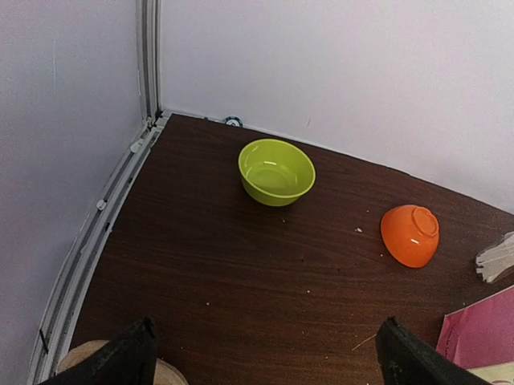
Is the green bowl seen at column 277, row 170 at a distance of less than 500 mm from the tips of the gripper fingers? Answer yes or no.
yes
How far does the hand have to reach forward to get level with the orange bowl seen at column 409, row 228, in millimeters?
269 mm.
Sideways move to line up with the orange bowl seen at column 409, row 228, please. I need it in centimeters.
Roughly 22.3 cm to the right.
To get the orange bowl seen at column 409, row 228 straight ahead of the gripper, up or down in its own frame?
Go down.
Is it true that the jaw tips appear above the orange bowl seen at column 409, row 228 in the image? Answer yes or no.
No.
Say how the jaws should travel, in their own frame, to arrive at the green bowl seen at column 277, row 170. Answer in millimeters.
Move 14 mm to the right, 51 mm down and 350 mm forward.
